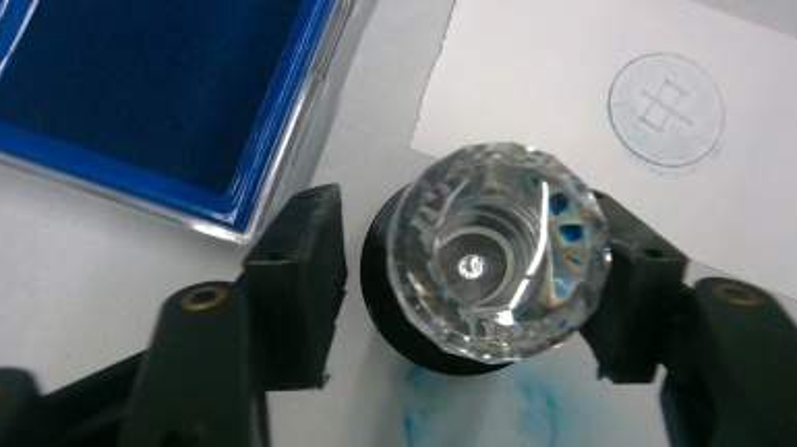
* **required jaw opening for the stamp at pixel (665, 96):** 4cm
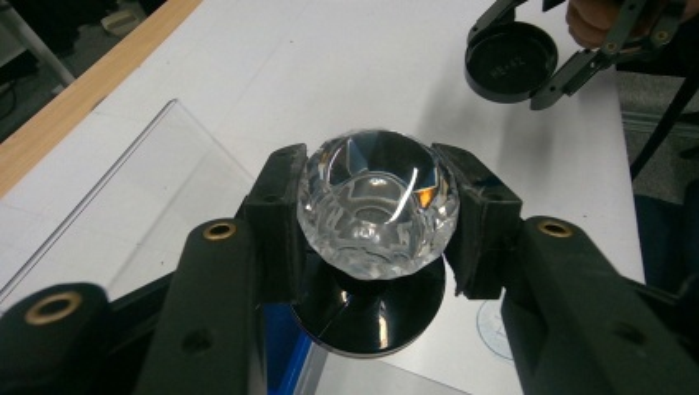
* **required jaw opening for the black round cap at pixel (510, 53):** 5cm
